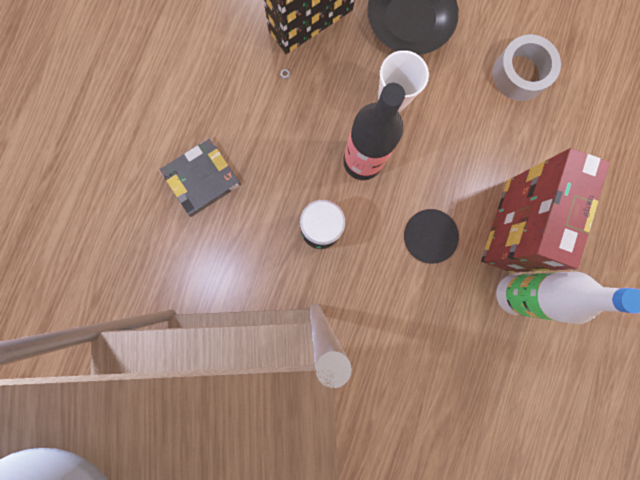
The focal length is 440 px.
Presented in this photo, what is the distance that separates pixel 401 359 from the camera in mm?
813

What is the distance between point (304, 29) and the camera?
2.699 feet

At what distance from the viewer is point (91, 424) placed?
23.3 cm

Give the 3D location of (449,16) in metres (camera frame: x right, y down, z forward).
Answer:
(0.253, -0.436, 0.864)

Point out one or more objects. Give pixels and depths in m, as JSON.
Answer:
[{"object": "can", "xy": [322, 224], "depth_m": 0.723}, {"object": "coaster", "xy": [431, 236], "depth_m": 0.833}, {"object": "bottle", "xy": [563, 297], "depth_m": 0.627}, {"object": "cup", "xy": [404, 74], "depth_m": 0.821}]

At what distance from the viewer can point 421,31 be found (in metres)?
0.872

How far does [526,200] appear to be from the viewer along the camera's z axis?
730 millimetres

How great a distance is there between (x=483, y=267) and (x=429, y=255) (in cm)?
10.5

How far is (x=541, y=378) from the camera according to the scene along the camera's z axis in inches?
32.18

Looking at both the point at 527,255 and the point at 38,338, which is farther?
the point at 527,255

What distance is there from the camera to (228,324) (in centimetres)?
79.4

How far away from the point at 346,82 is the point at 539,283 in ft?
1.653

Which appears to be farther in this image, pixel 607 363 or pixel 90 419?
pixel 607 363

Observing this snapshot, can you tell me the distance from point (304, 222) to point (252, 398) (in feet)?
1.636

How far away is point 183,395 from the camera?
0.236 meters

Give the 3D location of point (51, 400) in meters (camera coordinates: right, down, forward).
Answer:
(-0.142, 0.085, 0.234)

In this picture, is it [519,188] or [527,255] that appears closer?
[527,255]

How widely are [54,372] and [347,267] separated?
56.0 centimetres
